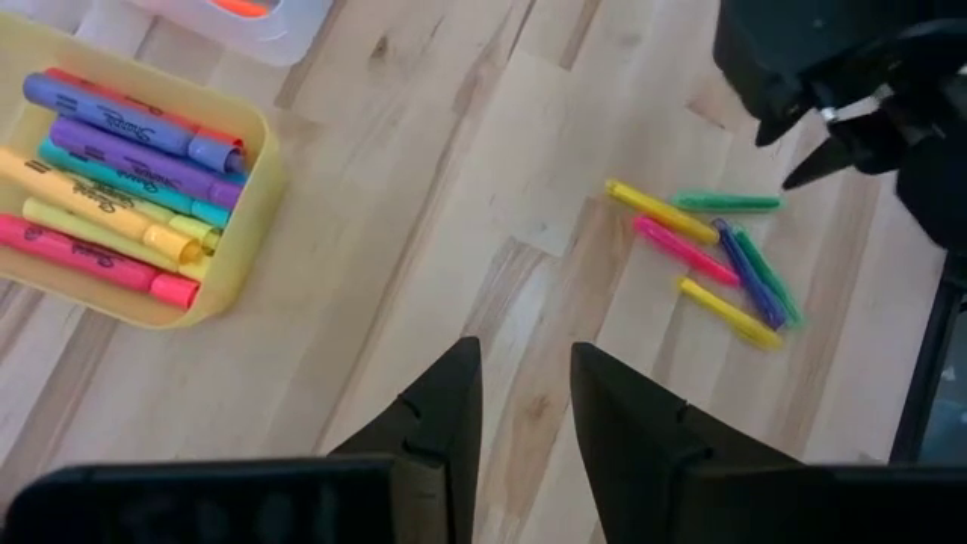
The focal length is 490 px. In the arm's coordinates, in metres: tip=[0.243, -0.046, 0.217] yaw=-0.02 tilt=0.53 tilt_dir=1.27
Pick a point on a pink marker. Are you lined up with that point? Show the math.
Pink marker: pixel (650, 228)
Going straight down, the gripper lands at: (451, 359)
Error right in the image ≈ 0.135 m
Error up in the image ≈ 0.088 m
Image right, in the arm's axes = (cos(yaw), sin(yaw)) = (cos(-0.02), sin(-0.02)) = (1.000, -0.020)
Image up, in the arm's axes = (-sin(yaw), cos(yaw)) = (0.020, 1.000)
Move = error right × image right + error up × image up = 0.135 × (1.000, -0.020) + 0.088 × (0.020, 1.000) = (0.137, 0.085) m
Goal = tip + move = (0.243, -0.046) + (0.137, 0.085) = (0.380, 0.039) m
Distance to move = √(0.137² + 0.085²) = 0.161 m
Lined up (within 0.02 m)? 0.161 ≥ 0.02, so no
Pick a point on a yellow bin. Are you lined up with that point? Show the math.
Yellow bin: pixel (38, 47)
Going straight down, the gripper lands at: (451, 359)
Error right in the image ≈ -0.241 m
Error up in the image ≈ 0.175 m
Image right, in the arm's axes = (cos(yaw), sin(yaw)) = (cos(-0.02), sin(-0.02)) = (1.000, -0.020)
Image up, in the arm's axes = (-sin(yaw), cos(yaw)) = (0.020, 1.000)
Move = error right × image right + error up × image up = -0.241 × (1.000, -0.020) + 0.175 × (0.020, 1.000) = (-0.237, 0.180) m
Goal = tip + move = (0.243, -0.046) + (-0.237, 0.180) = (0.006, 0.134) m
Distance to move = √((-0.237)² + 0.180²) = 0.298 m
Lined up (within 0.02 m)? 0.298 ≥ 0.02, so no
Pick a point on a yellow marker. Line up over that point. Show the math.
Yellow marker: pixel (680, 221)
Going straight down, the gripper lands at: (451, 359)
Error right in the image ≈ 0.156 m
Error up in the image ≈ 0.093 m
Image right, in the arm's axes = (cos(yaw), sin(yaw)) = (cos(-0.02), sin(-0.02)) = (1.000, -0.020)
Image up, in the arm's axes = (-sin(yaw), cos(yaw)) = (0.020, 1.000)
Move = error right × image right + error up × image up = 0.156 × (1.000, -0.020) + 0.093 × (0.020, 1.000) = (0.158, 0.090) m
Goal = tip + move = (0.243, -0.046) + (0.158, 0.090) = (0.401, 0.044) m
Distance to move = √(0.158² + 0.090²) = 0.182 m
Lined up before moving (within 0.02 m)? 0.182 ≥ 0.02, so no
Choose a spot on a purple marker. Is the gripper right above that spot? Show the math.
Purple marker: pixel (76, 136)
Going straight down, the gripper lands at: (451, 359)
Error right in the image ≈ -0.220 m
Error up in the image ≈ 0.126 m
Image right, in the arm's axes = (cos(yaw), sin(yaw)) = (cos(-0.02), sin(-0.02)) = (1.000, -0.020)
Image up, in the arm's axes = (-sin(yaw), cos(yaw)) = (0.020, 1.000)
Move = error right × image right + error up × image up = -0.220 × (1.000, -0.020) + 0.126 × (0.020, 1.000) = (-0.217, 0.130) m
Goal = tip + move = (0.243, -0.046) + (-0.217, 0.130) = (0.026, 0.084) m
Distance to move = √((-0.217)² + 0.130²) = 0.253 m
Lined up (within 0.02 m)? 0.253 ≥ 0.02, so no
